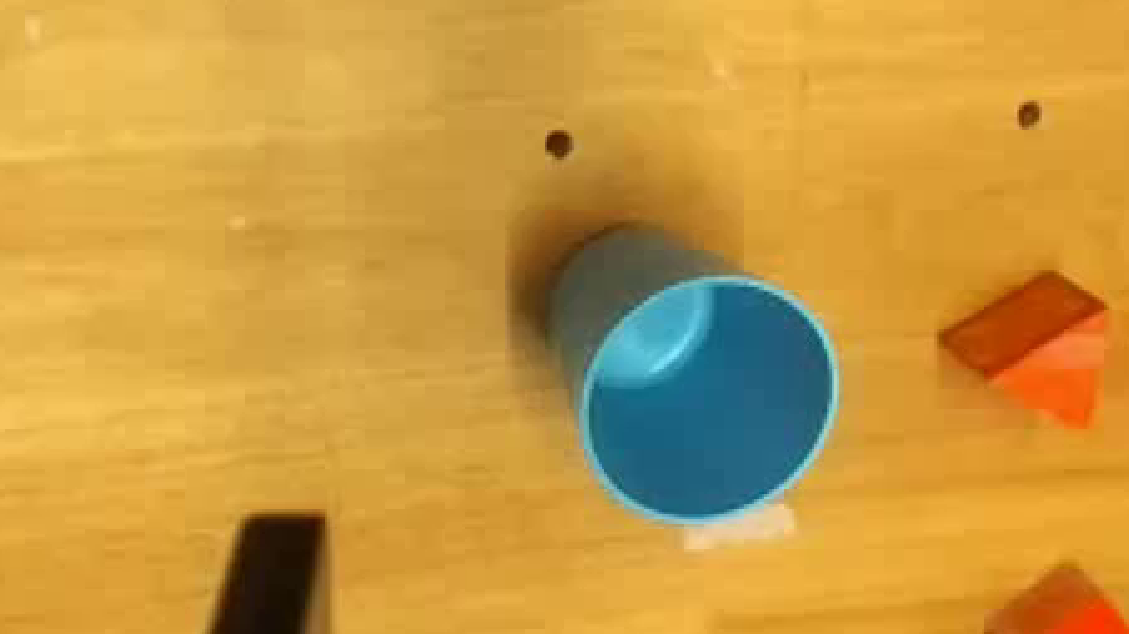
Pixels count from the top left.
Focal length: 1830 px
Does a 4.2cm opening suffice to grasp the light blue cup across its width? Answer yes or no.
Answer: no
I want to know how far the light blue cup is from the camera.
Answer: 59.9cm
